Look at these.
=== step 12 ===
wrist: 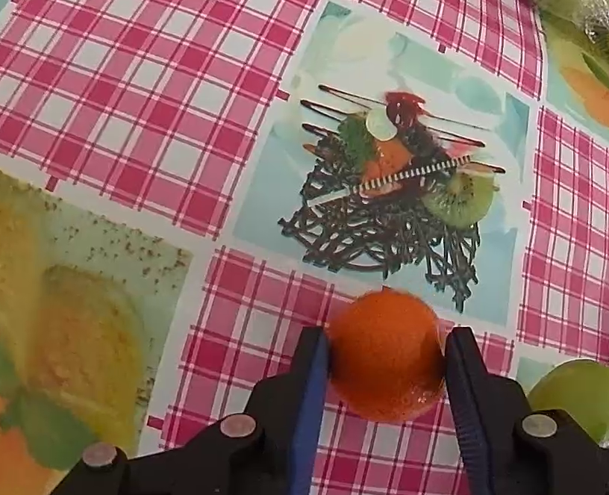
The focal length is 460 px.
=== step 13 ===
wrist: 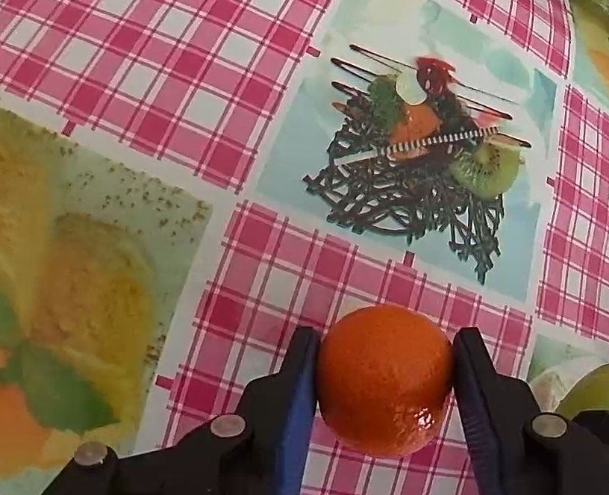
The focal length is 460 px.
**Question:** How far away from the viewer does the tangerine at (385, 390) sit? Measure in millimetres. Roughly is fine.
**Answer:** About 101 millimeters

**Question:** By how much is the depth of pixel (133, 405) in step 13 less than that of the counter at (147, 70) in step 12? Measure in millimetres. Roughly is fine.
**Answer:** 31 millimeters

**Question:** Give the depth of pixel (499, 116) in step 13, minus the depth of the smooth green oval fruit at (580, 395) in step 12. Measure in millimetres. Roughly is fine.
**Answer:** 63 millimeters

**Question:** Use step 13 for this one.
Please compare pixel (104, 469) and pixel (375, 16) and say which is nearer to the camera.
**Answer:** Pixel (104, 469)

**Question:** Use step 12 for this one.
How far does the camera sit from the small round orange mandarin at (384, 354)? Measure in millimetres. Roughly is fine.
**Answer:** About 117 millimeters

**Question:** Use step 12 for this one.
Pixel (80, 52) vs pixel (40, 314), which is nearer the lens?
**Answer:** Pixel (40, 314)

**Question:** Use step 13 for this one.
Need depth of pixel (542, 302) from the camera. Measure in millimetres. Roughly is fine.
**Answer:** About 169 millimeters

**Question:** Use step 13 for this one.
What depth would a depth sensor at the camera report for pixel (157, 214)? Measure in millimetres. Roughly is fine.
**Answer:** About 135 millimeters

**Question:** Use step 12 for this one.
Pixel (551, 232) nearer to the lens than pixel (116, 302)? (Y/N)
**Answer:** N

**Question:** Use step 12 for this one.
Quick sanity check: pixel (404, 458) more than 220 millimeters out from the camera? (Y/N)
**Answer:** N

